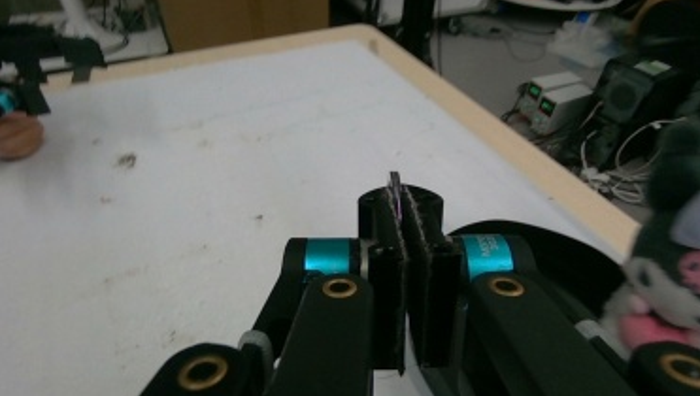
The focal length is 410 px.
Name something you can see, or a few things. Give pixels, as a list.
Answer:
- thin purple strap [395,189]

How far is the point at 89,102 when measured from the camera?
476mm

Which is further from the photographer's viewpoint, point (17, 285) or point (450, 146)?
point (450, 146)

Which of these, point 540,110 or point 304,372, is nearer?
point 304,372

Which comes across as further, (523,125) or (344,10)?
(344,10)

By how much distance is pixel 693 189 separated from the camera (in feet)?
0.562

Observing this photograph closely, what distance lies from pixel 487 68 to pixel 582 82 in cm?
55.0

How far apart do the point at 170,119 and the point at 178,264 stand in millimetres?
208

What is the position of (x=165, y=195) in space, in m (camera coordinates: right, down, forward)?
(-0.163, -0.002, 0.362)

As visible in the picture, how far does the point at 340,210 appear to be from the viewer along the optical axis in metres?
0.353

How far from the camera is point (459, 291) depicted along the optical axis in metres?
0.078

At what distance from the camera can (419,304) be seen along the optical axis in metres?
0.081

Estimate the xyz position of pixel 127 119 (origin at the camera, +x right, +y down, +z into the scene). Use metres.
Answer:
(-0.242, -0.085, 0.449)

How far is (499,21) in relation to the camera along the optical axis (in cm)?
253.9

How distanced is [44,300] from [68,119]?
9.74 inches

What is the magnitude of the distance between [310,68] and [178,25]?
1.542 m

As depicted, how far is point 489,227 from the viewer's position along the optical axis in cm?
30.8

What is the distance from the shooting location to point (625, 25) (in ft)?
8.173
